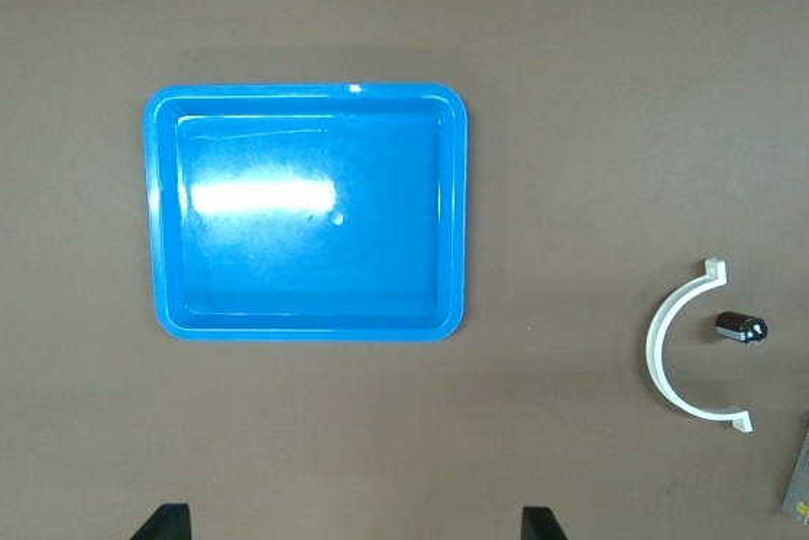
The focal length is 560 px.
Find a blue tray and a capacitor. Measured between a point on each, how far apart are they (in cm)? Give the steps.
Blue tray: at (307, 204), depth: about 61.2 cm
Capacitor: at (741, 327), depth: about 58.9 cm
Gap in the image plane: about 48.1 cm
Depth gap = 61.2 - 58.9 = 2.3 cm
Straight-line distance = sqrt(gap in the image plane^2 + depth gap^2) = sqrt(48.1^2 + 2.3^2) = 48.2 cm
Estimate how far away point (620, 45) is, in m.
0.582
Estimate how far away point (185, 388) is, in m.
0.649
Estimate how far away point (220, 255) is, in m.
0.621
